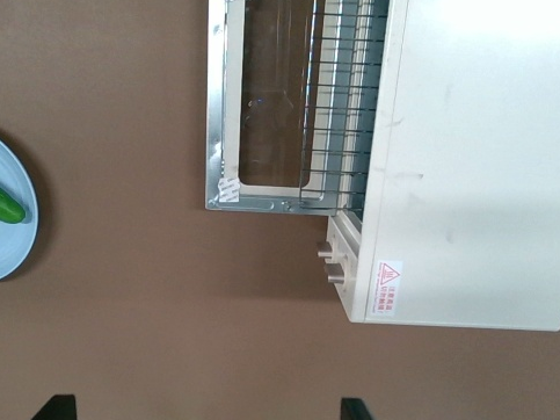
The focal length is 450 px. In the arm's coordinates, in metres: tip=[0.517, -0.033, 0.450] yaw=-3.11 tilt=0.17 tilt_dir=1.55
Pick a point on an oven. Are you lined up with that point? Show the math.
Oven: pixel (482, 139)
Spot straight below the gripper: (240, 188)
Error right in the picture ~ 0.202 m
Error up in the picture ~ 0.067 m
Picture right, in the arm's axes = (cos(yaw), sin(yaw)) = (cos(-3.11), sin(-3.11)) = (-1.000, -0.032)
Picture up, in the arm's axes = (-sin(yaw), cos(yaw)) = (0.032, -1.000)
Move = error right * picture right + error up * picture up = 0.202 * (-1.000, -0.032) + 0.067 * (0.032, -1.000) = (-0.200, -0.073) m
Goal = tip + move = (0.517, -0.033) + (-0.200, -0.073) = (0.317, -0.106) m
Distance to move = sqrt((-0.200)**2 + (-0.073)**2) = 0.213 m
Lined up (within 0.02 m)? 0.213 >= 0.02, so no
